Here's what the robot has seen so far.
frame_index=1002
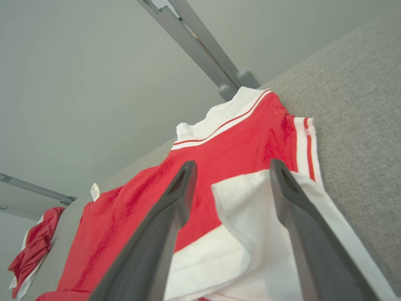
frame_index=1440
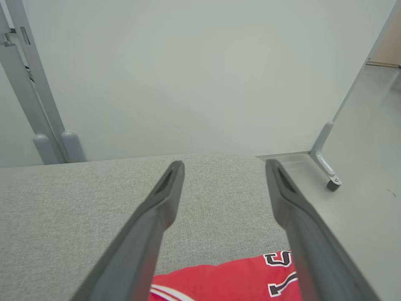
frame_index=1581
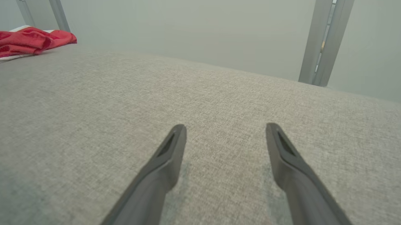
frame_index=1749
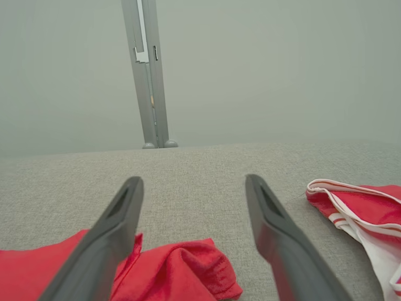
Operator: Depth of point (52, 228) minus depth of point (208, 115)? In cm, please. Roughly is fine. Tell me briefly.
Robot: Something like -48 centimetres.
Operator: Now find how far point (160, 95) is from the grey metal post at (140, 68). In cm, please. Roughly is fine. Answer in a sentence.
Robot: They're about 9 centimetres apart.
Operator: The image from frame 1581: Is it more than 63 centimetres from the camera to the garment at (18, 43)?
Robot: no
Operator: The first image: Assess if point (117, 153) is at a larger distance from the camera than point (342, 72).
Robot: yes
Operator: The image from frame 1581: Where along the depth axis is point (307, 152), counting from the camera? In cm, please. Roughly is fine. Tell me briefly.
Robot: Roughly 12 centimetres from the viewpoint.
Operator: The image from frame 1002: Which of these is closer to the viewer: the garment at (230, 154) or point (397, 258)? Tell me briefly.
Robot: Point (397, 258), I think.
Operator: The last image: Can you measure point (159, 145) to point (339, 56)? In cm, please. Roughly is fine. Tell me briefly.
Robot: Somewhere around 55 centimetres.
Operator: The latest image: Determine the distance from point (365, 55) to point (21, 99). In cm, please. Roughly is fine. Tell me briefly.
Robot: Approximately 93 centimetres.
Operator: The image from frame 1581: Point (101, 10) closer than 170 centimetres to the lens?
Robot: yes
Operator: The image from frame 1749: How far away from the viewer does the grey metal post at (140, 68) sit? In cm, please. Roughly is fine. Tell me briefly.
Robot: Approximately 67 centimetres.
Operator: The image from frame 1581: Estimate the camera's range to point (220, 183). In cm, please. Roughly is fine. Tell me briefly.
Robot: Estimated at 11 centimetres.
